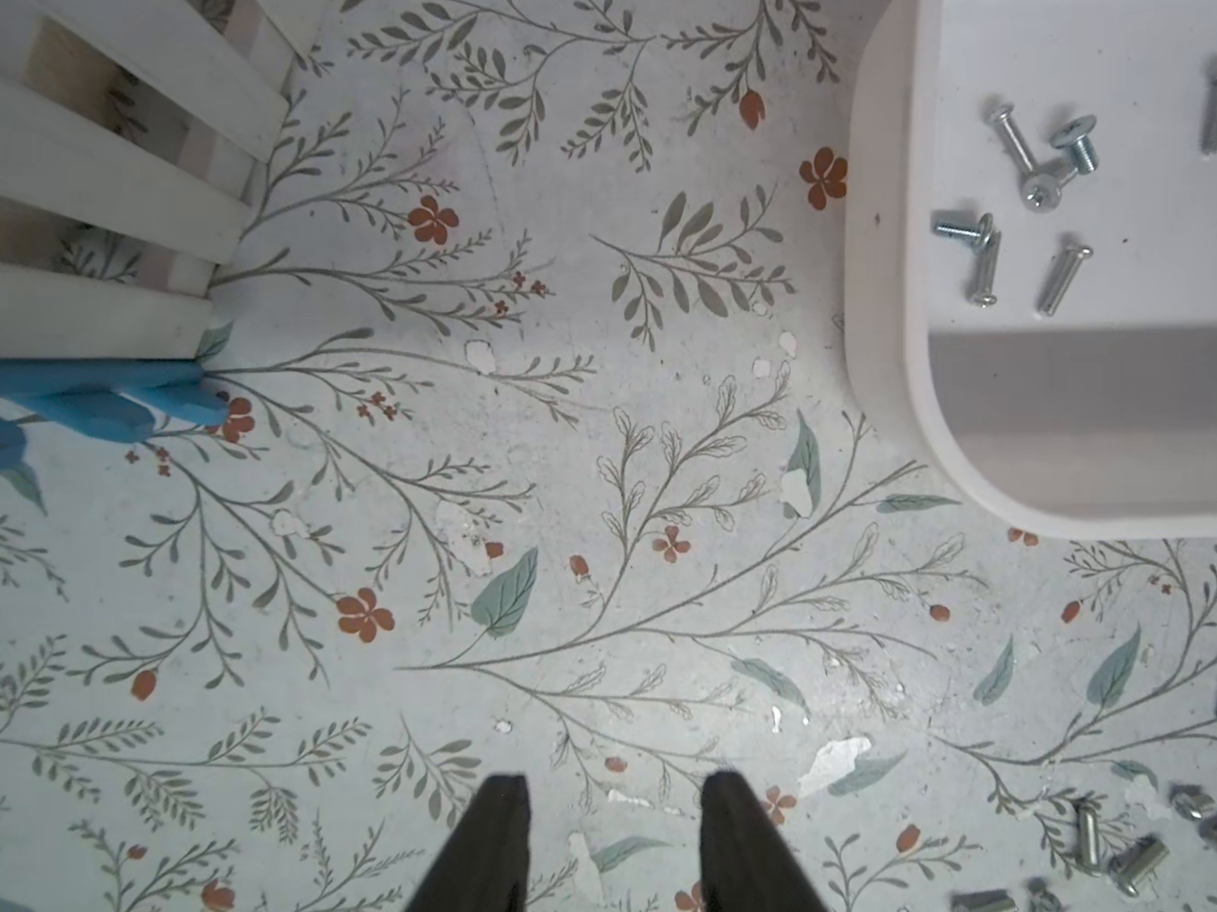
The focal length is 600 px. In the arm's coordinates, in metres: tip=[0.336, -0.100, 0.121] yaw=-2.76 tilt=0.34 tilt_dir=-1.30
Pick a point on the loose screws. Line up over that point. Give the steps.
Loose screws: pixel (1088, 834)
Where the gripper would land: (619, 574)
Error right in the picture ≈ 0.179 m
Error up in the picture ≈ -0.098 m
Picture right, in the arm's axes = (cos(yaw), sin(yaw)) = (cos(-2.76), sin(-2.76)) = (-0.928, -0.372)
Picture up, in the arm's axes = (-sin(yaw), cos(yaw)) = (0.372, -0.928)
Move = error right * picture right + error up * picture up = 0.179 * (-0.928, -0.372) + (-0.098) * (0.372, -0.928) = (-0.203, 0.024) m
Goal = tip + move = (0.336, -0.100) + (-0.203, 0.024) = (0.133, -0.076) m
Length of the move = sqrt((-0.203)^2 + 0.024^2) = 0.204 m
Lined up to begin with (within 0.02 m)? 0.204 >= 0.02, so no
